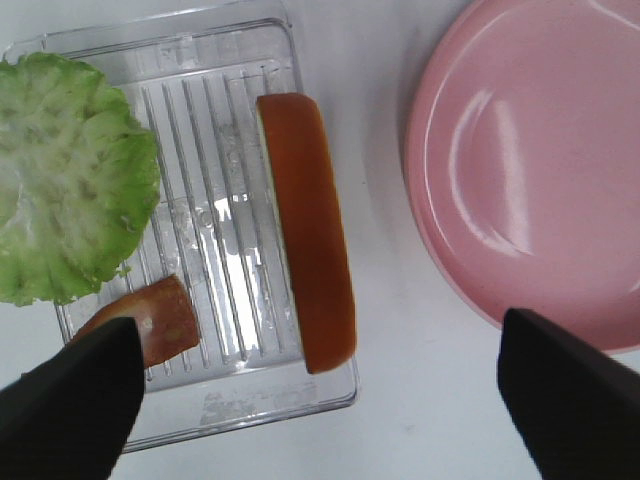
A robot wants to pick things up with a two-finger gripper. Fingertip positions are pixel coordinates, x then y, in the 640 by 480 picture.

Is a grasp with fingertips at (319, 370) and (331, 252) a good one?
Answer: No

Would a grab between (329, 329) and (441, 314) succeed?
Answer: No

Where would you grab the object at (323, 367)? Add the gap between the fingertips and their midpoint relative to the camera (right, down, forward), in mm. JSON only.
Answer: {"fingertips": [[253, 240], [369, 220]], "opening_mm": 42, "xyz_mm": [-2, 4, 175]}

